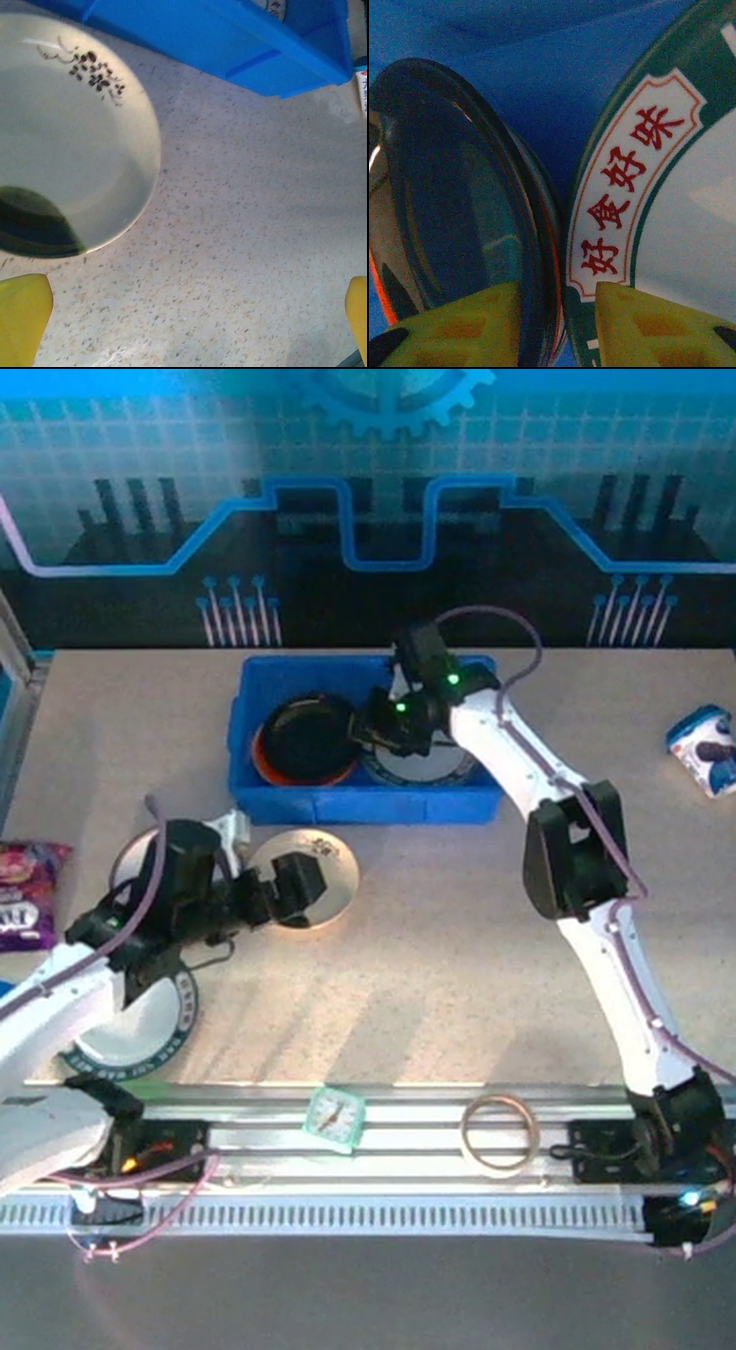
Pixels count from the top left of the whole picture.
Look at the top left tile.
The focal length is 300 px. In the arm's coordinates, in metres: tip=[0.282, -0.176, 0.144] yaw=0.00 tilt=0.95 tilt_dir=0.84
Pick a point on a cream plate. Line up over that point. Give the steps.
Cream plate: pixel (40, 137)
Going straight down, the gripper lands at: (55, 263)
Gap right in the image ≈ -0.017 m
Gap up in the image ≈ 0.080 m
Image right, in the arm's axes = (cos(yaw), sin(yaw)) = (cos(0.00), sin(0.00)) = (1.000, 0.000)
Image up, in the arm's axes = (-sin(yaw), cos(yaw)) = (0.000, 1.000)
Move = gap right × image right + gap up × image up = -0.017 × (1.000, 0.000) + 0.080 × (0.000, 1.000) = (-0.017, 0.080) m
Goal = tip + move = (0.282, -0.176) + (-0.017, 0.080) = (0.265, -0.096) m
Distance to move = √((-0.017)² + 0.080²) = 0.082 m
Lined up to begin with (within 0.02 m)? 0.082 ≥ 0.02, so no
